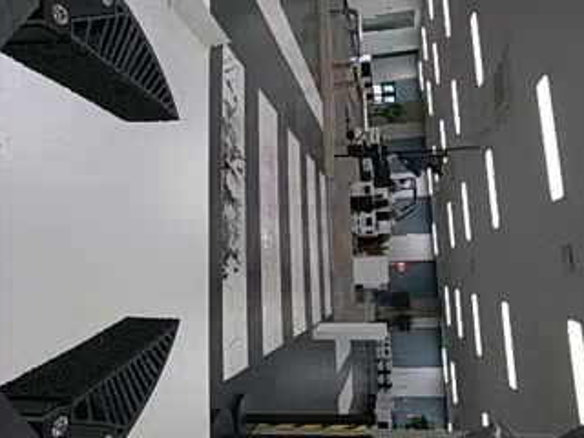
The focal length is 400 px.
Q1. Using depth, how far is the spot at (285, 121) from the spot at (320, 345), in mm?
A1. Around 2973 mm.

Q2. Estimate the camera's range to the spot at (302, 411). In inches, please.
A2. It's roughly 164.2 in from the lens.

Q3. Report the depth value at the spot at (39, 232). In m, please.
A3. 0.384 m from the camera.

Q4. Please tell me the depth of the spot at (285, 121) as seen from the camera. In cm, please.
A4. Close to 429.7 cm.

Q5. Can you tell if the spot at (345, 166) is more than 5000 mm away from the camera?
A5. Yes.

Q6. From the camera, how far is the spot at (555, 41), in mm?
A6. Maybe 3610 mm.

